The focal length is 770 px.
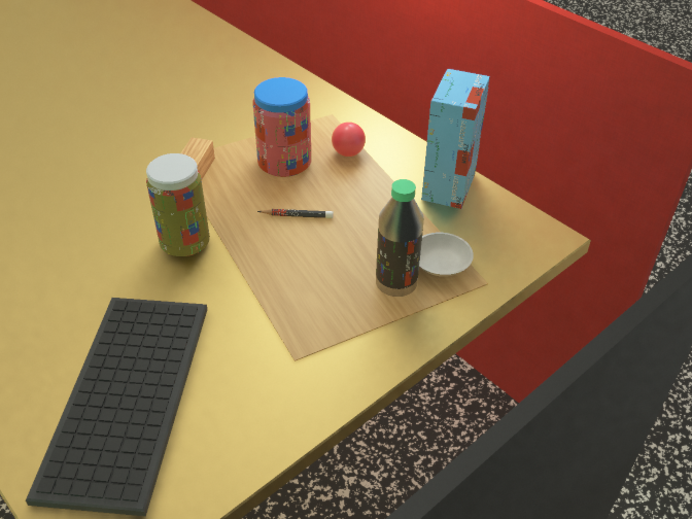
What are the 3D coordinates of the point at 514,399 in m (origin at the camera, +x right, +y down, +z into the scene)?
(0.418, 0.346, 1.927)

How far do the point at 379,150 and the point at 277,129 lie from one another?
20.6 cm

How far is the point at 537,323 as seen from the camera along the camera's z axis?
67.96 inches

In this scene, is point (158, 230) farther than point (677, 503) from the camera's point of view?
No

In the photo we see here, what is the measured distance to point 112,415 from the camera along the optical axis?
89.9 centimetres

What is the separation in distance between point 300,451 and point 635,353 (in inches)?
15.85

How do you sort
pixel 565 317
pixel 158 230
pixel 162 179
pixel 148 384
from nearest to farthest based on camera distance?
pixel 148 384 < pixel 162 179 < pixel 158 230 < pixel 565 317

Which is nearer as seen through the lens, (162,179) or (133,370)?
(133,370)

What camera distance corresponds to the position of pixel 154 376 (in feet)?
3.088

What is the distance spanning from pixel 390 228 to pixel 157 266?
35.2 cm

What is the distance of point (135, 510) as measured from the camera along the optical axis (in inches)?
32.23

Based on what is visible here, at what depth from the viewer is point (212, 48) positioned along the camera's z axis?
155.7 cm

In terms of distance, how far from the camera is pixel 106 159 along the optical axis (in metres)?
1.287

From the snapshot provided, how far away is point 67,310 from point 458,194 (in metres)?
0.590

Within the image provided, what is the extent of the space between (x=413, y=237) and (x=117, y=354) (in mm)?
400

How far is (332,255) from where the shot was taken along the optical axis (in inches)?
44.10

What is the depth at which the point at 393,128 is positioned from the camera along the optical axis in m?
1.360

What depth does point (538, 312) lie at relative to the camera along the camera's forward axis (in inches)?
67.15

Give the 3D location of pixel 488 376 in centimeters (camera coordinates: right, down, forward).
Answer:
(36.1, 29.6, 196.6)

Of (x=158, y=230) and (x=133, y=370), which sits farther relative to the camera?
(x=158, y=230)

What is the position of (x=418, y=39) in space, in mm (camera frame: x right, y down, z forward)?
(149, -451, 1589)

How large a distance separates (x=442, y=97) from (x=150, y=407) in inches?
22.68

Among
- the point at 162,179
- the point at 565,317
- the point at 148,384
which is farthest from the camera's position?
the point at 565,317
